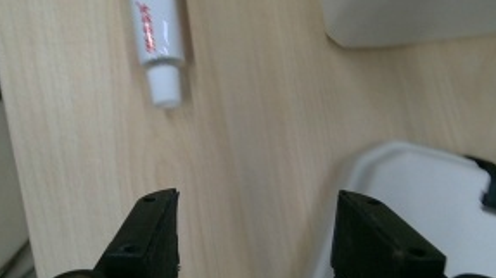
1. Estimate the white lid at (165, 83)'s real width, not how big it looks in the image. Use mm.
13
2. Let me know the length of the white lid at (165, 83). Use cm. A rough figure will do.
2
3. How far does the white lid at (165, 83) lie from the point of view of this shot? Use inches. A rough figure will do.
7
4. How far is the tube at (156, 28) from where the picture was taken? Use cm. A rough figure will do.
17
